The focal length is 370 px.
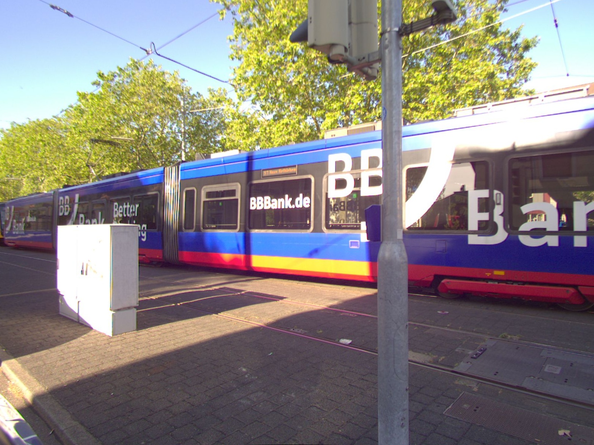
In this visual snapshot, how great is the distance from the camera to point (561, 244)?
5609 mm

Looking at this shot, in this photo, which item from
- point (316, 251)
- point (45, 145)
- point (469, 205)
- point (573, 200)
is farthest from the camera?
point (45, 145)

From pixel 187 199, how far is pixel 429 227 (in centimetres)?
700

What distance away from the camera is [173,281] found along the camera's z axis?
31.4 feet

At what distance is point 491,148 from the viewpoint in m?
6.26

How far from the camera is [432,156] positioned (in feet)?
22.5

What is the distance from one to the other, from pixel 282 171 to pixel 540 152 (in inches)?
201

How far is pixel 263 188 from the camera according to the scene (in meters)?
9.10

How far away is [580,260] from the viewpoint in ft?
18.0

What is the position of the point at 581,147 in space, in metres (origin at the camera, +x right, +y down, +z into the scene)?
(4.22, -1.09, 5.54)

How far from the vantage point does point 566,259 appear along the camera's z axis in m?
5.60

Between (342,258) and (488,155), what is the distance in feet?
10.9

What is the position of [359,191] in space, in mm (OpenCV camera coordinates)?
(1276, -619, 7626)

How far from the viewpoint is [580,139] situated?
5509 millimetres

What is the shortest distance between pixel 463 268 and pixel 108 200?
13.0m

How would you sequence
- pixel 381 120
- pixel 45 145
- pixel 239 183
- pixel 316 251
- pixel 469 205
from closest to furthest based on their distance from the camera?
pixel 381 120, pixel 469 205, pixel 316 251, pixel 239 183, pixel 45 145

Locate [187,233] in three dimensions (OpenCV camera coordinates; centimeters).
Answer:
(-319, 30, 1076)

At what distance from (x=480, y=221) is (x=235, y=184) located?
5911mm

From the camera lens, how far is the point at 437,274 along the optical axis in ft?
22.0

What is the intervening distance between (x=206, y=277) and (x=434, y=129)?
6734 mm

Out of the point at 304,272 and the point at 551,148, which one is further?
the point at 304,272

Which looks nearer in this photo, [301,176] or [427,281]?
[427,281]

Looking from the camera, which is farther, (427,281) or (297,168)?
(297,168)
